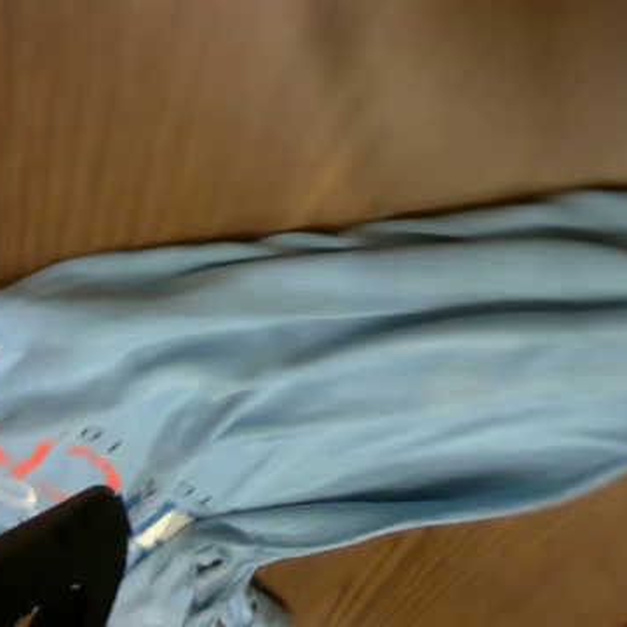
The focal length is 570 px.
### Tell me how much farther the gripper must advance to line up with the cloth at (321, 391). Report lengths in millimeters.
Projected onto the approach axis, the distance from the fingertips to the cloth at (321, 391) comes to 177mm.

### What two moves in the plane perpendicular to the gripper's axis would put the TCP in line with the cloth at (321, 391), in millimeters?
The alignment correction needed for the cloth at (321, 391) in gripper coordinates is 36mm left and 88mm down.

